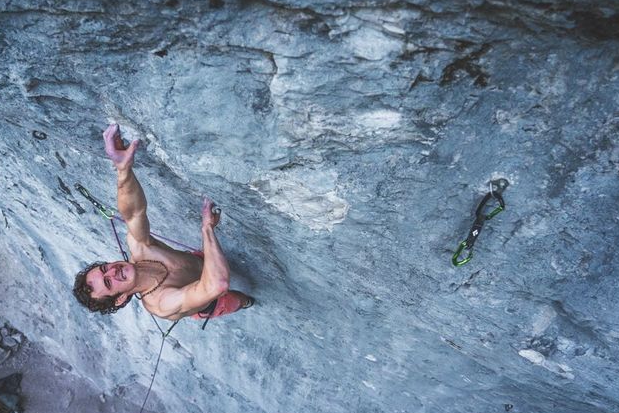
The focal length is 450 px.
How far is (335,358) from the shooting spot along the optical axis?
10.8ft

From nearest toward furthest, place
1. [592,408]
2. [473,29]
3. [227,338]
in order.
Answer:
[473,29] → [592,408] → [227,338]

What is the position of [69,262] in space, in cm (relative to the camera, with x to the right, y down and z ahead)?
(-229, 53, 422)

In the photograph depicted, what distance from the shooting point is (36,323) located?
18.9 ft

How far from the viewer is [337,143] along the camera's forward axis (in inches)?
69.3

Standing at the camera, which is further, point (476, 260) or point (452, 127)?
point (476, 260)

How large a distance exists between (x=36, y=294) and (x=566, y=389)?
5.43 m

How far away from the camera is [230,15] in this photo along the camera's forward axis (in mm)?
1506

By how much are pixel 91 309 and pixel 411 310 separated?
72.5 inches

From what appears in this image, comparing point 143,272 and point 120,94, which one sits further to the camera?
point 143,272

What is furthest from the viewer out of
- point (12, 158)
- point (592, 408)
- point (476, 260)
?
point (12, 158)

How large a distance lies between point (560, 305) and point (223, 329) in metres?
2.70

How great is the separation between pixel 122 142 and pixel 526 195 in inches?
70.4

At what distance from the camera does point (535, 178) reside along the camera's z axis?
167 cm

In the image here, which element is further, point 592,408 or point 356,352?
point 356,352

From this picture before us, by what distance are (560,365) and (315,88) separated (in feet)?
5.98

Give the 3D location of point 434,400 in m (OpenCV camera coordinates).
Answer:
(0.86, 1.34, 3.12)

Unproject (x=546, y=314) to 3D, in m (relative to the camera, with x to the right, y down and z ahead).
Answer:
(1.08, 0.49, 2.08)

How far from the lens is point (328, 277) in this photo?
8.12ft

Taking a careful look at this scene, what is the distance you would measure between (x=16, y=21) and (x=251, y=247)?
5.16 feet

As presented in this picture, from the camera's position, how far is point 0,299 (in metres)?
5.65

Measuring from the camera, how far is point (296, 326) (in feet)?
10.6

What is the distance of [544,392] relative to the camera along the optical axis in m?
2.49
